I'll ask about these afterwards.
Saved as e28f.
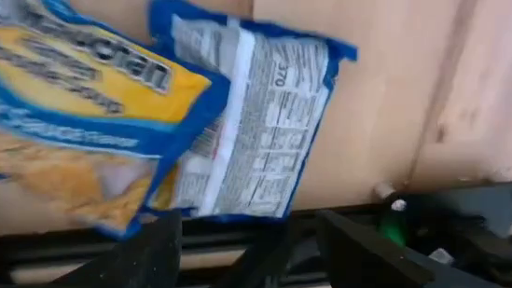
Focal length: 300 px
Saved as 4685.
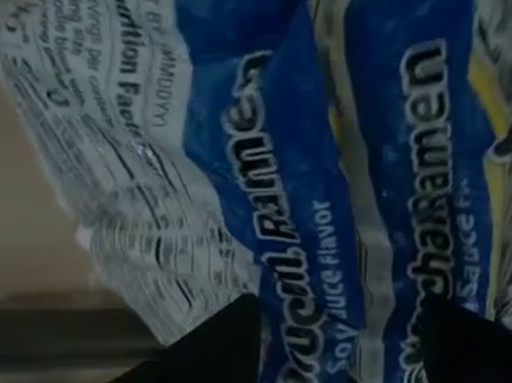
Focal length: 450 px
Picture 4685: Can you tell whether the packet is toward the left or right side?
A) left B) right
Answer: A
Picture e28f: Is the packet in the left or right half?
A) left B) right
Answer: A
